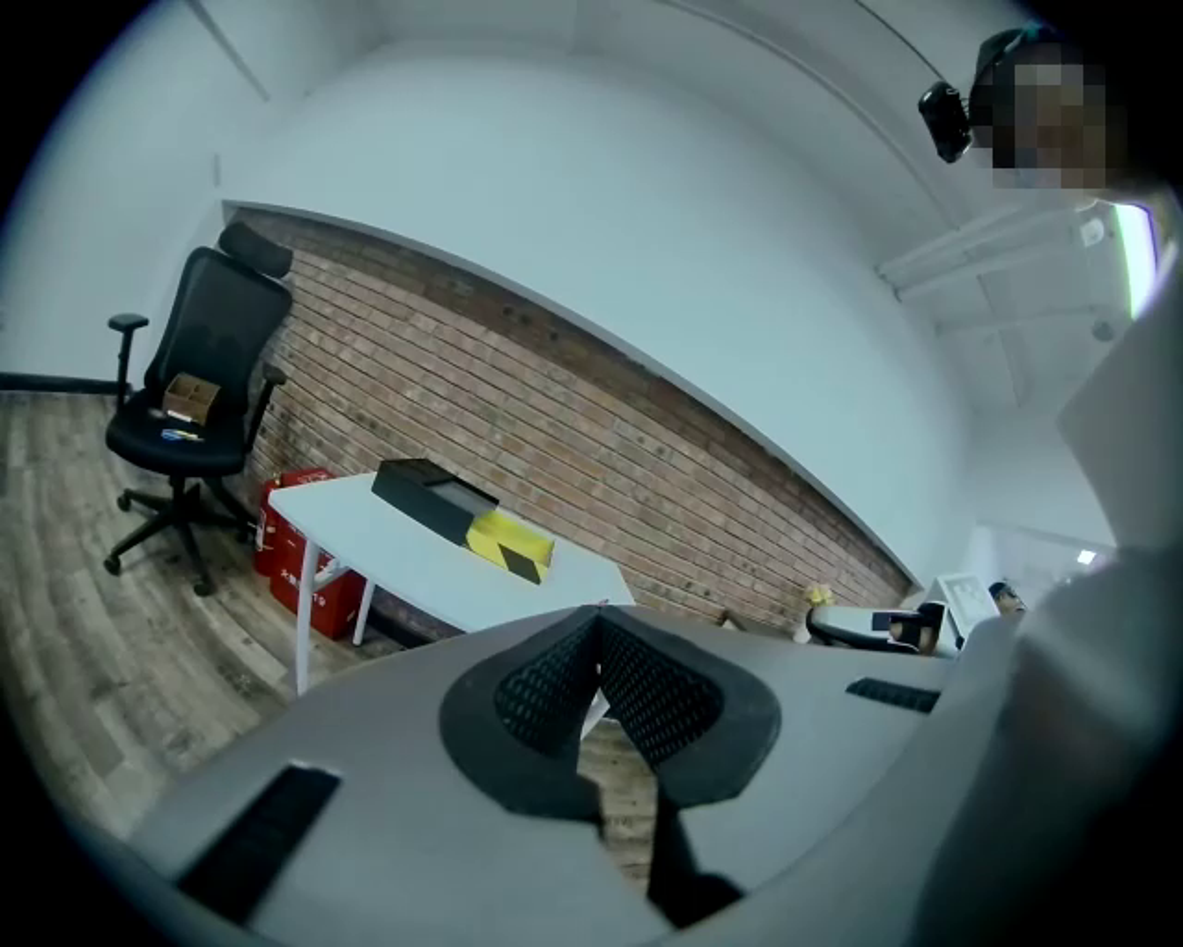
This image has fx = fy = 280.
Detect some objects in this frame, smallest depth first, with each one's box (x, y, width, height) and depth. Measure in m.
1. black and yellow box: [372, 459, 183, 125]; 0.548 m
2. yellow flower: [804, 584, 31, 23]; 1.045 m

